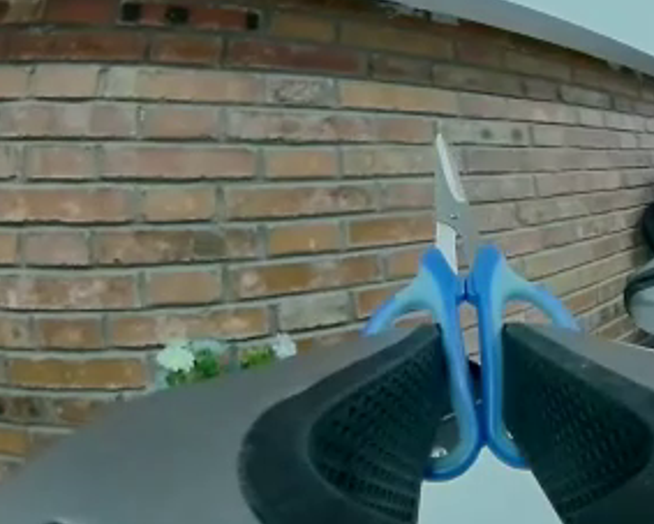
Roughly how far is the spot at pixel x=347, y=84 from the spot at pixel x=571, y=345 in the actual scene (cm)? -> 58.9 centimetres
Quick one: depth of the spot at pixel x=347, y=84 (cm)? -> 56.6 centimetres
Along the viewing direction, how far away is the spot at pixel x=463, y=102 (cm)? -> 61.1 centimetres
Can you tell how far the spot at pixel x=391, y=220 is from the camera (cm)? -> 60.8 centimetres
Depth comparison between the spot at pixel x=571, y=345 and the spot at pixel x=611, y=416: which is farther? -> The spot at pixel x=571, y=345
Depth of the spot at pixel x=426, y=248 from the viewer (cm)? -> 62.6 centimetres
